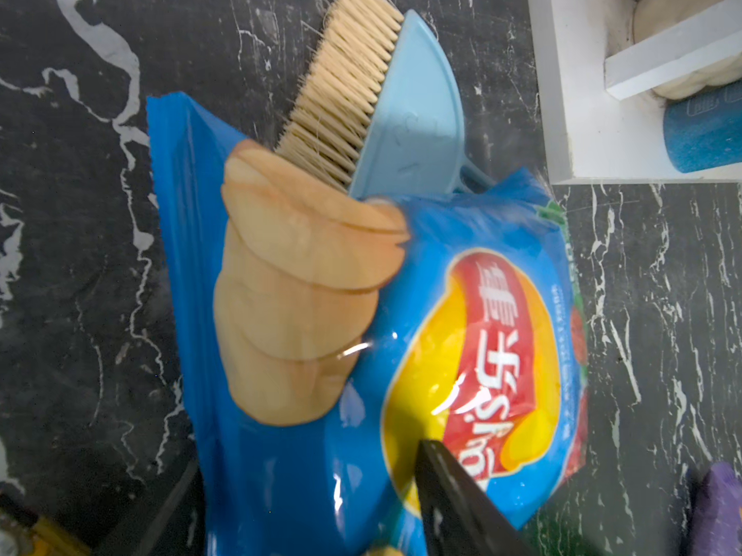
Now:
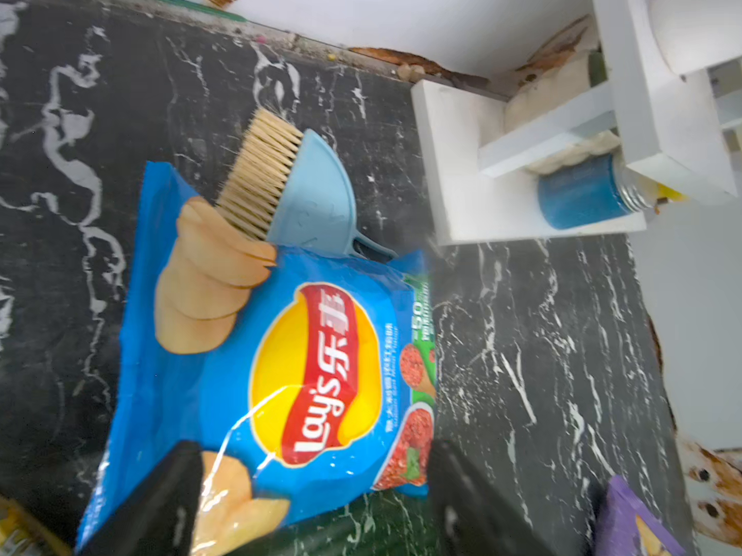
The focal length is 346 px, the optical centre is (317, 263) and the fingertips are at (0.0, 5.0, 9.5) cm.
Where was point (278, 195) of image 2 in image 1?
[373, 100]
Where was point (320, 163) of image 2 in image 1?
[422, 61]
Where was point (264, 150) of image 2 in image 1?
[357, 34]
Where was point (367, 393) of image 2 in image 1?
[544, 400]
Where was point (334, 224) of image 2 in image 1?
[439, 146]
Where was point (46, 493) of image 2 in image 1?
[86, 495]
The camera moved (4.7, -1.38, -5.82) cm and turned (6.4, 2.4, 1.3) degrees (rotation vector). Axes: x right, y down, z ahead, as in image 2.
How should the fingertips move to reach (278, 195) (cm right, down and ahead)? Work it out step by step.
In image 1: (373, 100)
Lens distortion: small
Without the rotation = (373, 100) rotated by (-6.4, -2.4, -1.3) degrees = (353, 145)
Parallax in x = 353 - 278 = 75 px
Pixels from centre = 353 - 317 = 36 px
Depth = (focal length * move right - pixels from centre * move ahead) / parallax = (346 * 4.7 - 36 * (-5.82)) / 75 = (1626.2 - (-209.52)) / 75 = 1835.72 / 75 = 24.5 cm
Right of the camera: about -2.8 cm
Down from the camera: about -4.5 cm
Offset = (right, down, depth) - fingertips = (-2.8, -4.5, 24.5) - (0.0, 5.0, 9.5) = (-2.8, -9.5, 15.0) cm
Would the fingertips close on that exact spot? no
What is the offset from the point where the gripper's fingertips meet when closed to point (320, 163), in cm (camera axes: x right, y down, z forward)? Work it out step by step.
In image 1: (422, 61)
Lens distortion: small
Without the rotation = (422, 61) rotated by (-6.4, -2.4, -1.3) degrees = (397, 110)
Parallax in x = 397 - 320 = 77 px
Pixels from centre = 397 - 317 = 80 px
Depth = (focal length * move right - pixels from centre * move ahead) / parallax = (346 * 4.7 - 80 * (-5.82)) / 77 = (1626.2 - (-465.6)) / 77 = 2091.8 / 77 = 27.2 cm
Right of the camera: about 0.2 cm
Down from the camera: about -7.4 cm
Offset = (right, down, depth) - fingertips = (0.2, -7.4, 27.2) - (0.0, 5.0, 9.5) = (0.2, -12.4, 17.7) cm
Would the fingertips close on that exact spot? no
